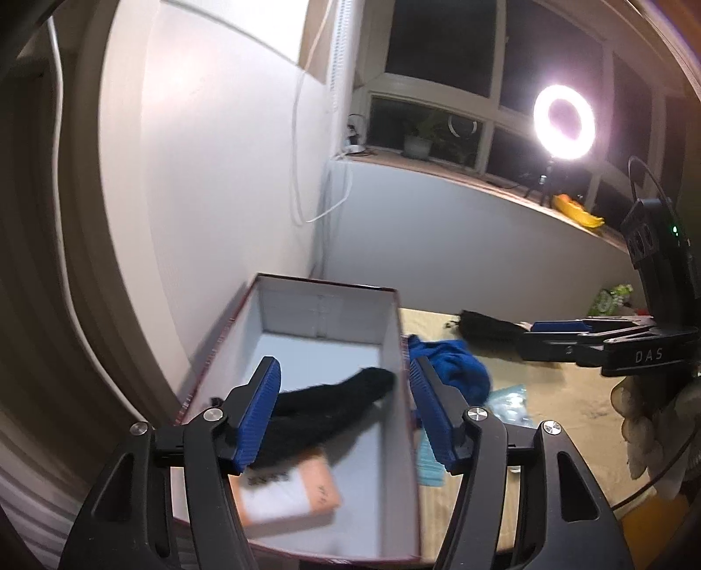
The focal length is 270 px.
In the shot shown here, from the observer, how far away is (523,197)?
754 millimetres

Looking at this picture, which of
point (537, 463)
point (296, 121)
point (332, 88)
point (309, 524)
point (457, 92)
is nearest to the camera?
point (537, 463)

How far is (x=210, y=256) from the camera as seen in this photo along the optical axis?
23.0 centimetres

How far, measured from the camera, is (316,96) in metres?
0.436

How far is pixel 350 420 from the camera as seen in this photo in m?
0.227

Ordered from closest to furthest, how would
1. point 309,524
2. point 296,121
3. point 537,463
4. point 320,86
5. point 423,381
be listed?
point 537,463
point 423,381
point 309,524
point 296,121
point 320,86

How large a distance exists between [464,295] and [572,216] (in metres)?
0.553

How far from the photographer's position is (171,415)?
17.9 centimetres

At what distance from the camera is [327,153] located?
2.134 ft

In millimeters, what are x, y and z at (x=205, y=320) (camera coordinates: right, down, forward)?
(-137, 27, 237)

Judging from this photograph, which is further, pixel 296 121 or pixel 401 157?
pixel 401 157

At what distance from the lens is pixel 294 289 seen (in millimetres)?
344

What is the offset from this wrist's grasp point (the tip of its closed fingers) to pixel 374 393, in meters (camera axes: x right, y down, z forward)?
(0.028, 0.067, 0.128)

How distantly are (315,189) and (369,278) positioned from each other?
35.1 centimetres

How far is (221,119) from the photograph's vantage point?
18.3 cm

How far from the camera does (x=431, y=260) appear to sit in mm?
792

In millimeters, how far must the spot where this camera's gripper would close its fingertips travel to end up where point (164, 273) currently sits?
144

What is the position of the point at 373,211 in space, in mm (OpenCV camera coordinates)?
(76, -229, 738)

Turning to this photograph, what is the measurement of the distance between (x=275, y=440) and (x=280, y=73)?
0.410 m

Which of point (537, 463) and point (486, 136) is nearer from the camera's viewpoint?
point (537, 463)

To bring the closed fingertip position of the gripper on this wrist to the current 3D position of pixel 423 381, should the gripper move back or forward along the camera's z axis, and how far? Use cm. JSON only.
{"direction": "back", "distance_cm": 2.8}

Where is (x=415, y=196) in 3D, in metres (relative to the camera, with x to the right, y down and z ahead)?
(0.190, -0.266, 0.698)

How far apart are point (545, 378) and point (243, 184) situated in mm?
540

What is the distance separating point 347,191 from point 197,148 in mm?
588

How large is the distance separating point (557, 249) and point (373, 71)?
116.9 centimetres

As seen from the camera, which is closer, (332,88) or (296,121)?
(296,121)

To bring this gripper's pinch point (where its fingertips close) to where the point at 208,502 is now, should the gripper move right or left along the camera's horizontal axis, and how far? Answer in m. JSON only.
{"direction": "left", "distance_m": 0.032}
